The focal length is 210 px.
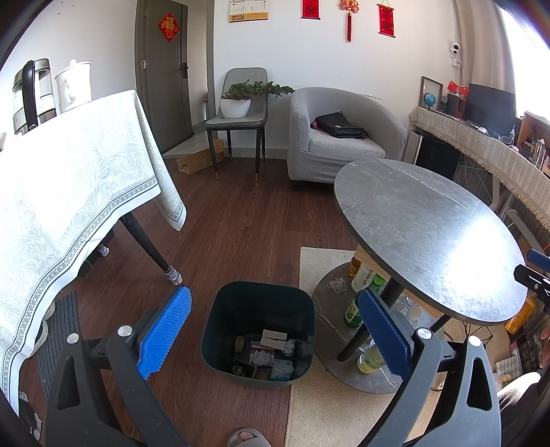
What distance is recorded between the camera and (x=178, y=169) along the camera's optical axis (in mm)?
1692

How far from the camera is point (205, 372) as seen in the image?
1.726 feet

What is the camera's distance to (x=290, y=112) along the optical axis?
103.3 cm

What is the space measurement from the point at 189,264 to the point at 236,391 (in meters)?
0.57

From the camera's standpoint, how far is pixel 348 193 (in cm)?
33.5

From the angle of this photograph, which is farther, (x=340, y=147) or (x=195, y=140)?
(x=195, y=140)

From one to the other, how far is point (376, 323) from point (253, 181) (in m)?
1.45

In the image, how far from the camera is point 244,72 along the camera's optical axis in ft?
4.36

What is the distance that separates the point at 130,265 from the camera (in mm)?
846

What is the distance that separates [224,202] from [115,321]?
912 mm

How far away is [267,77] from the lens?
4.535ft

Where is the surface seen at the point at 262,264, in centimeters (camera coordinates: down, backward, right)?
(15.5, -88.9, -4.5)

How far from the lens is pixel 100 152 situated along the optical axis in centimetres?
30.7

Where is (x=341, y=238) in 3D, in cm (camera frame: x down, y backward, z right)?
(5.4, -102.0, 34.4)

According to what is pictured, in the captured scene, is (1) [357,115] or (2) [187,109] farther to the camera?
(2) [187,109]

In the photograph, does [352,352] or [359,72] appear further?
[359,72]

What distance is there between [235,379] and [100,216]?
0.46m
